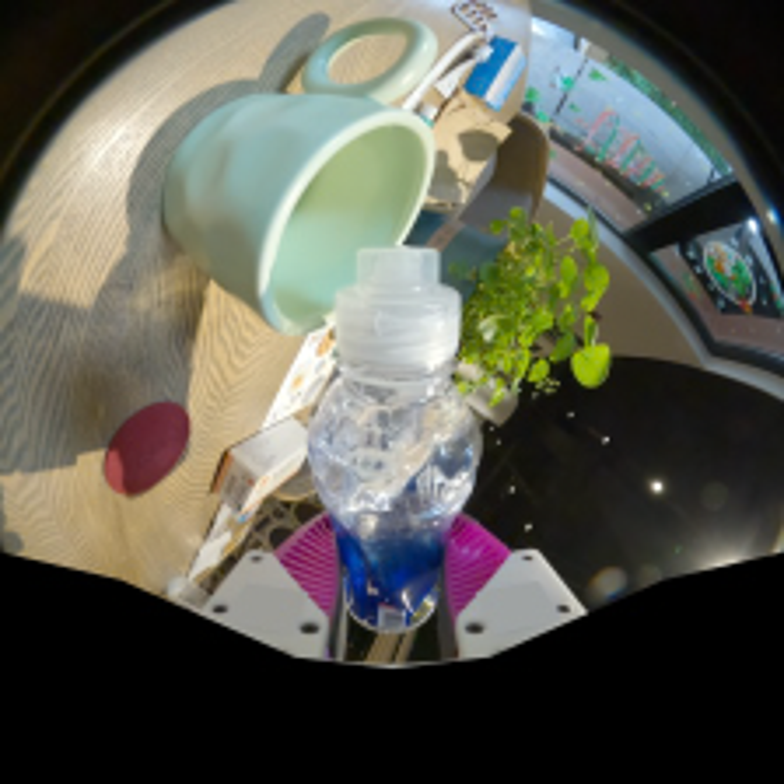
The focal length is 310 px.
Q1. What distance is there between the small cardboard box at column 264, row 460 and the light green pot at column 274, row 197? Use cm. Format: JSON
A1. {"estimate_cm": 32.1}

